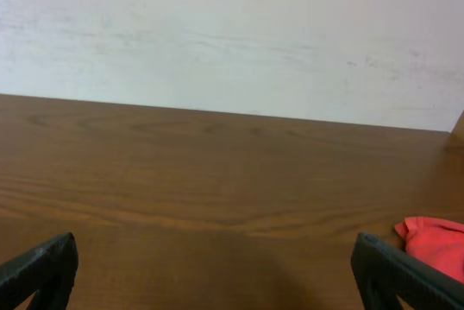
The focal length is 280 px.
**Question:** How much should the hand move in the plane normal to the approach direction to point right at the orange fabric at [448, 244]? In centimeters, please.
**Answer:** Right: 26 centimeters, down: 15 centimeters.

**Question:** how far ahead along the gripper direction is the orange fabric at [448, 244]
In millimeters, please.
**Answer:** 167 millimeters.

